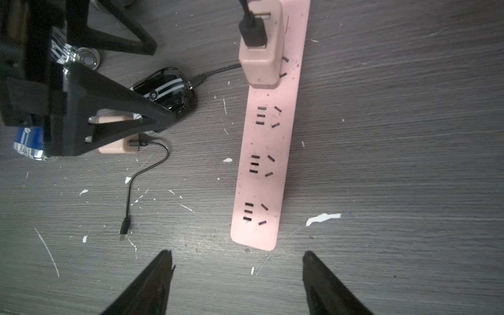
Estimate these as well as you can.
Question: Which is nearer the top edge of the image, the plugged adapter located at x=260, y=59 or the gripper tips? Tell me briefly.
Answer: The plugged adapter located at x=260, y=59 is closer to the top edge than the gripper tips.

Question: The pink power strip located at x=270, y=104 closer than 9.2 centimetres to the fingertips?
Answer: No.

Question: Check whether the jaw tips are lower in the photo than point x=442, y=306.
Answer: No.

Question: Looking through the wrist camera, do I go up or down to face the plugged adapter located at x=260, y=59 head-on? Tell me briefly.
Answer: Nudge it up.

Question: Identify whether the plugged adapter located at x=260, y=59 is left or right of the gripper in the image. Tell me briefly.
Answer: Easy: right.

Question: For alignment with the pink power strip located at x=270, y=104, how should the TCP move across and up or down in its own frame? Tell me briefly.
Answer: Move the gripper 2.3 centimetres right and 5.7 centimetres up.

